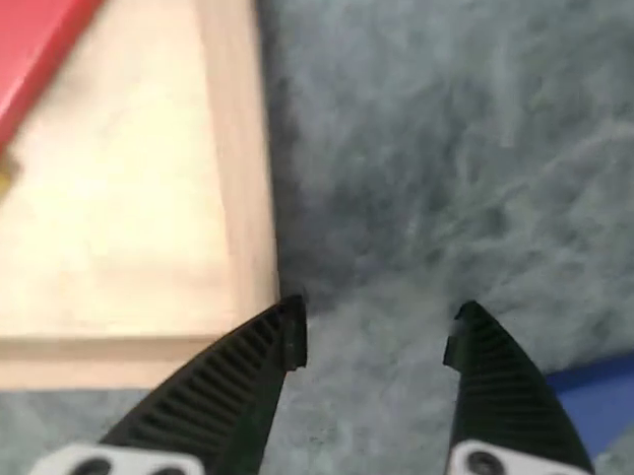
What distance is pixel 232,246 from the camera at? Measure in cm. -> 11.4 cm
Less than 27 cm from the camera: is that where pixel 92,219 is? True or false? -> true
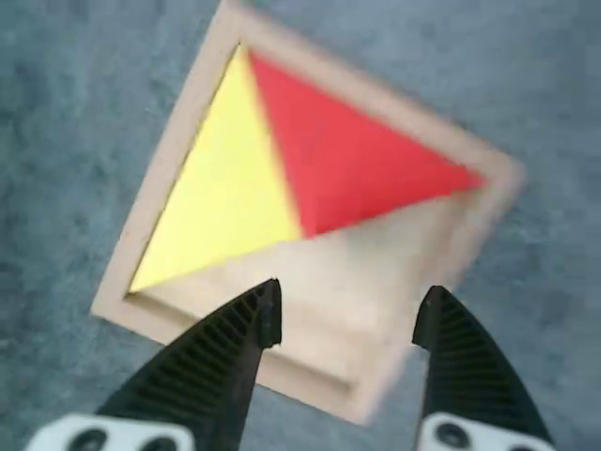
What distance is pixel 438,334 from the camera at? Measure in cm. -> 10.1 cm
Less than 10 cm from the camera: is that where pixel 132,136 is? True or false? -> false
